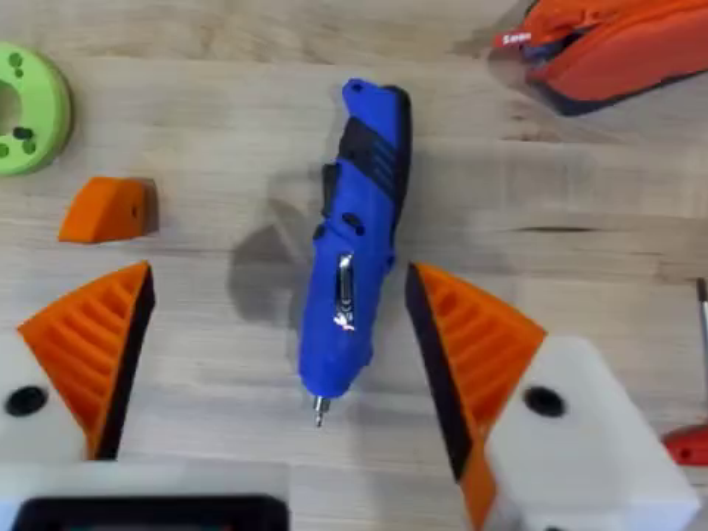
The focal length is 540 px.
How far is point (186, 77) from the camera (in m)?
0.373
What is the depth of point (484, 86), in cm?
36.2
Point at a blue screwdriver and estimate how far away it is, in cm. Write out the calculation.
Location: (368, 171)
Edge pixels: (325, 411), (380, 85)
Size in the image = sqrt((380 - 325)^2 + (411 - 85)^2) = 331 px
True size ≈ 21.8 cm
Distance = focal length * true size / size in the image = 540 * 21.8 / 331 = 35.6 cm
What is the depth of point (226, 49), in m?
0.370
